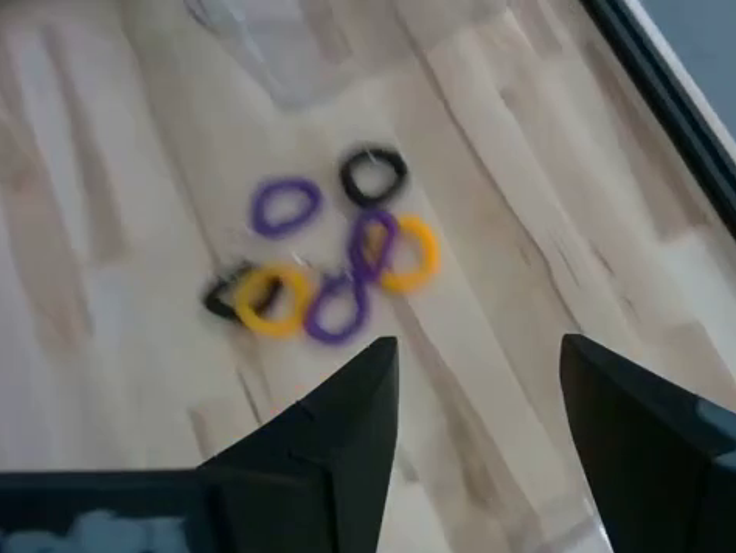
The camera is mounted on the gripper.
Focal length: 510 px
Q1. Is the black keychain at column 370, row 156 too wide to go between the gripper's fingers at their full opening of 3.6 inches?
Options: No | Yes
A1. No

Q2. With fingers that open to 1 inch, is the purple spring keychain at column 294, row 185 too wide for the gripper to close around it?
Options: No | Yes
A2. Yes

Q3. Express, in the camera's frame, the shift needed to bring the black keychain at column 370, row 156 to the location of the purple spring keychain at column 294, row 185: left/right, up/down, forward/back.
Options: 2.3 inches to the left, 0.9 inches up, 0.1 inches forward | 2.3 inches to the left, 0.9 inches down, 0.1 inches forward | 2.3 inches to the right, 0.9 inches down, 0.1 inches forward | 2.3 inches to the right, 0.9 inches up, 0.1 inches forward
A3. 2.3 inches to the left, 0.9 inches down, 0.1 inches forward

